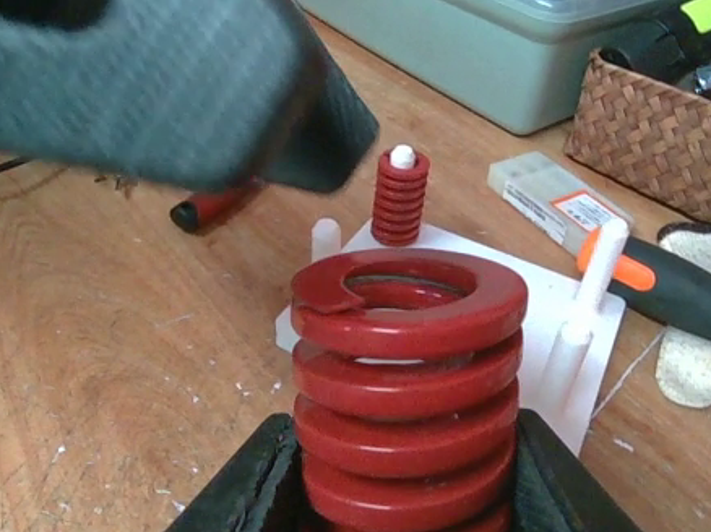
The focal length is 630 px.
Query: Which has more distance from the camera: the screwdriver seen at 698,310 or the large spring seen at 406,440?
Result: Of the large spring seen at 406,440 and the screwdriver seen at 698,310, the more distant from the viewpoint is the screwdriver.
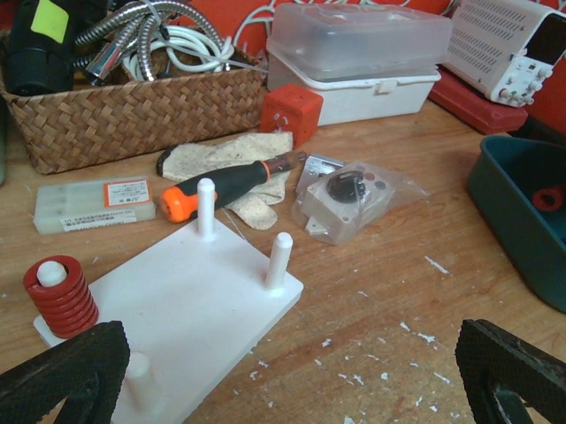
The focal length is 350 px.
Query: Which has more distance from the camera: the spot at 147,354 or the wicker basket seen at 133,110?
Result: Of the wicker basket seen at 133,110 and the spot at 147,354, the more distant from the viewpoint is the wicker basket seen at 133,110.
